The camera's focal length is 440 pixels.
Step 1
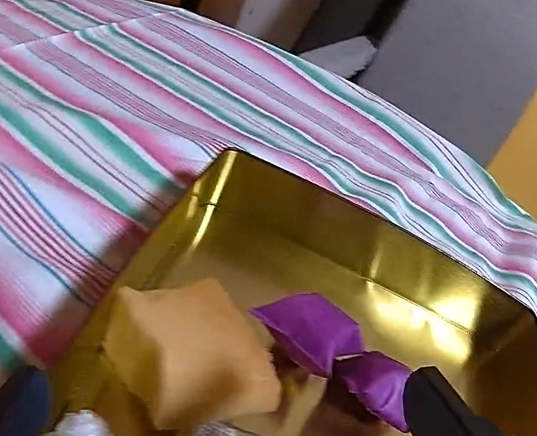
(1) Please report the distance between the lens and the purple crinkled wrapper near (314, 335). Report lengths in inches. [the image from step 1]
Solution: 8.6 inches
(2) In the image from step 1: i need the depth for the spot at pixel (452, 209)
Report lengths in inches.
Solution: 18.3 inches
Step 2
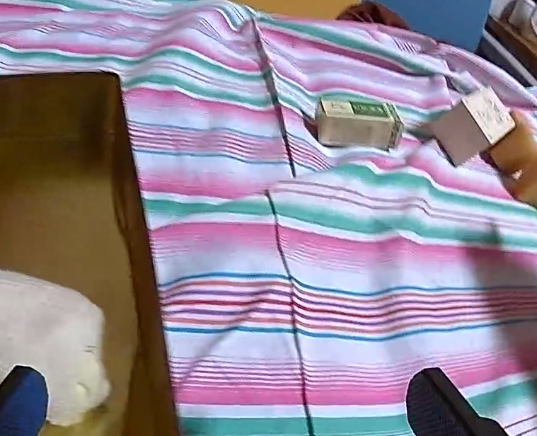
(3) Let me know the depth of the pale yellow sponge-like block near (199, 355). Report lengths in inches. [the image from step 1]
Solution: 6.8 inches
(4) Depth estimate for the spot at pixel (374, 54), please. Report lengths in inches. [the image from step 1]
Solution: 39.1 inches
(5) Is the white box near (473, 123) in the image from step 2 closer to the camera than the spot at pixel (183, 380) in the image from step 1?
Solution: no
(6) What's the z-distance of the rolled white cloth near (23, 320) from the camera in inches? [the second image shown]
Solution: 5.5 inches
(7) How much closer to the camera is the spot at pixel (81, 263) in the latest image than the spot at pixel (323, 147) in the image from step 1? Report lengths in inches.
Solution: 9.0 inches
